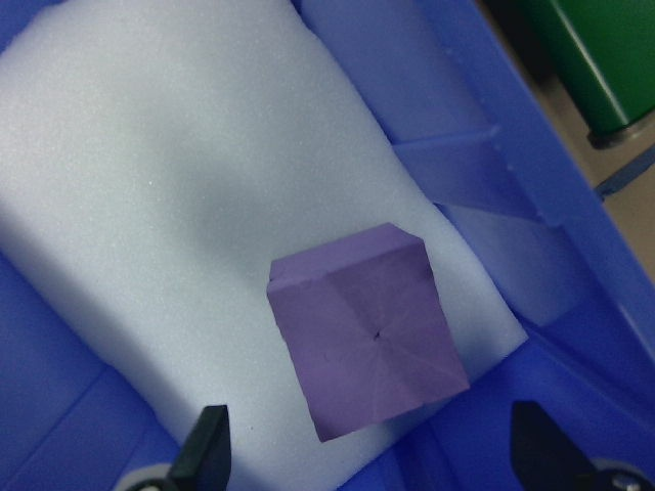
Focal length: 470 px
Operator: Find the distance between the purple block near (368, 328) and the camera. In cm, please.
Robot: 17.0
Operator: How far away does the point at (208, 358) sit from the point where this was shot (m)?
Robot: 0.231
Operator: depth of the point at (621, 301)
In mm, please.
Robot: 130
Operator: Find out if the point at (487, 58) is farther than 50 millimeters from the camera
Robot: yep
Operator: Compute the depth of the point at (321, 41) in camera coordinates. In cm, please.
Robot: 20.7
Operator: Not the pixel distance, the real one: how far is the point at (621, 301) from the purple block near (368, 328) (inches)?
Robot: 3.1
